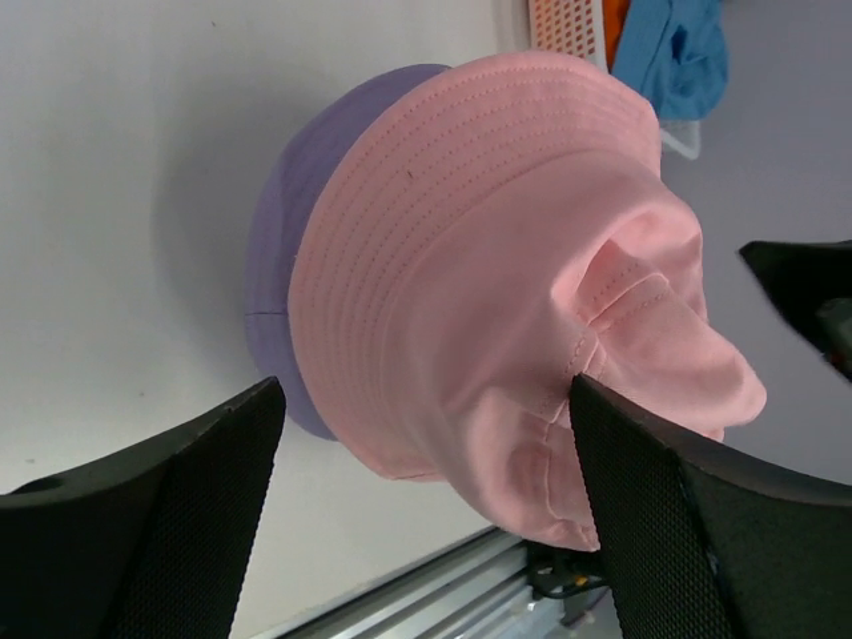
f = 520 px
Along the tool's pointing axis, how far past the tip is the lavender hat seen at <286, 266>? 7.3 cm
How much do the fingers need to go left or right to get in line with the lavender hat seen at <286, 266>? left: 5.7 cm
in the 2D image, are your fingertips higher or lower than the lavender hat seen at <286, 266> lower
